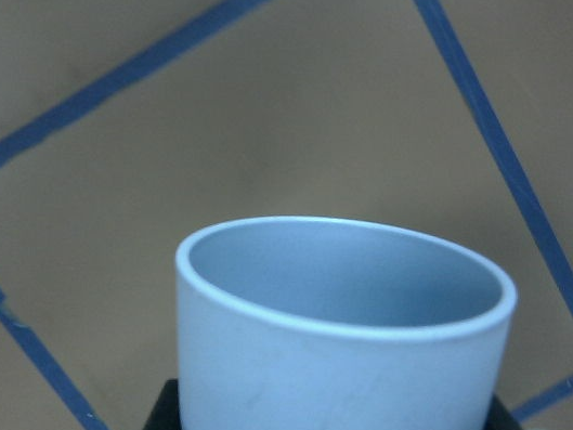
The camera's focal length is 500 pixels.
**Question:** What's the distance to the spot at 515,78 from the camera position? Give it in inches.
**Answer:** Maybe 9.3in.

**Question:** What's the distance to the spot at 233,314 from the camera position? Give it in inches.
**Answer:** Maybe 4.4in.

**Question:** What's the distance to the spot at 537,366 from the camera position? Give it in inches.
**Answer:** Maybe 10.5in.

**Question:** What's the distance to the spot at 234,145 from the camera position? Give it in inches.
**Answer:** Maybe 9.1in.

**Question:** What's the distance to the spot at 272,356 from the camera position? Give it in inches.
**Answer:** Maybe 4.3in.

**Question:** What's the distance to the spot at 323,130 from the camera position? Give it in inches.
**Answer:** Maybe 9.2in.

